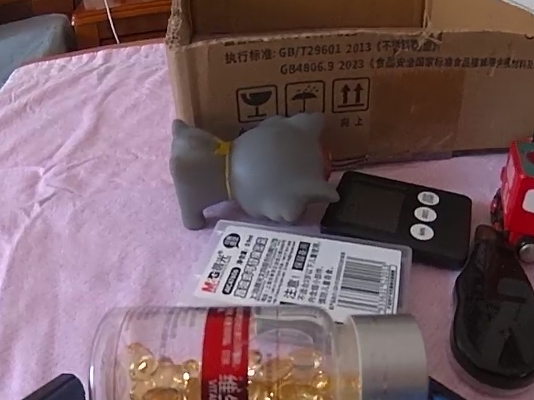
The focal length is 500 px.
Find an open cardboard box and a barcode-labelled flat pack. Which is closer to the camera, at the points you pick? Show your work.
Open cardboard box: pixel (372, 81), depth: about 23.5 cm
Barcode-labelled flat pack: pixel (309, 273), depth: about 19.5 cm
Depths: 19.5 < 23.5
Answer: barcode-labelled flat pack
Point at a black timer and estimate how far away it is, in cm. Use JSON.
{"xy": [398, 214], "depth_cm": 22.5}
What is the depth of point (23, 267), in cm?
22.2
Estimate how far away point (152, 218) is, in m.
0.24
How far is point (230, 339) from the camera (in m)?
0.13
